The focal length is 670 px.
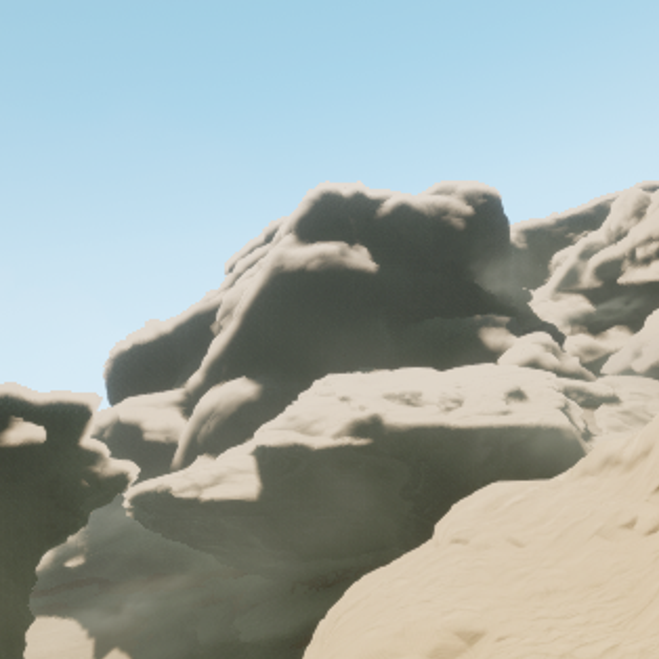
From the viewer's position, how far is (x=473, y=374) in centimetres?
5900

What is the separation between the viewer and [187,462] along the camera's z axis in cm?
7459

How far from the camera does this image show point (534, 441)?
45680 mm

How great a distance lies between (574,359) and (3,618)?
193 ft

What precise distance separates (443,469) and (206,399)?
1466 inches

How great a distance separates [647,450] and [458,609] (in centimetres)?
881

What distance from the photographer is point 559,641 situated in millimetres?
13084

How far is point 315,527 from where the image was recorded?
48.3 metres

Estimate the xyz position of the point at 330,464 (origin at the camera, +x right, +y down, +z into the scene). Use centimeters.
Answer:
(29, 990, 4779)

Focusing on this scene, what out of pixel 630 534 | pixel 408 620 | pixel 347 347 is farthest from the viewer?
pixel 347 347

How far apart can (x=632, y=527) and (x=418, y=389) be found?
37.0 meters

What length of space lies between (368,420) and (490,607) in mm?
33315

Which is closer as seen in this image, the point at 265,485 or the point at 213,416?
the point at 265,485

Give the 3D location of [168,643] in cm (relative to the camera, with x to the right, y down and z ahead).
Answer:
(-1325, 2664, 5617)

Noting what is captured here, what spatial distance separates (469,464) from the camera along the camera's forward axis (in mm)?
46563

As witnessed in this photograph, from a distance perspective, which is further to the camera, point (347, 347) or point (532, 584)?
point (347, 347)

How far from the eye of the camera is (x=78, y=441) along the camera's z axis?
36.1 metres

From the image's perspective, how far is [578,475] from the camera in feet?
70.8

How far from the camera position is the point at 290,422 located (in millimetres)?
50018

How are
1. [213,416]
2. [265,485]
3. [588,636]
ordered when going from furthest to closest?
[213,416]
[265,485]
[588,636]

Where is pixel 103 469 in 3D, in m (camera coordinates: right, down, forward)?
(-11.37, 7.47, 36.22)

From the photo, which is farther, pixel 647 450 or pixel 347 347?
pixel 347 347

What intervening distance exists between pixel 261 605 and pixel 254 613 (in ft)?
5.77
